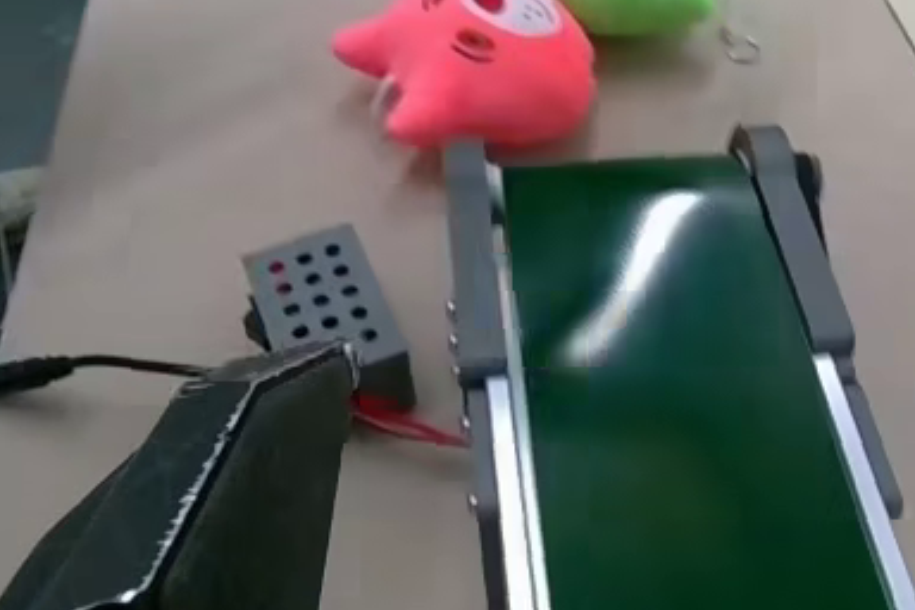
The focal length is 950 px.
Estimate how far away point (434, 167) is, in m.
0.380
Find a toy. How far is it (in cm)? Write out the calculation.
Position in the image: (480, 55)
Opposite edges: (387, 125), (565, 9)
Span in pixels = sqrt((565 - 387)^2 + (125 - 9)^2) = 212 px
Physical span ≈ 8.4 cm
Depth = focal length * physical span / span in pixels = 950 * 8.4 / 212 = 37.6 cm
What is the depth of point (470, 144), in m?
0.290
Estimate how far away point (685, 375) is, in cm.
25.4
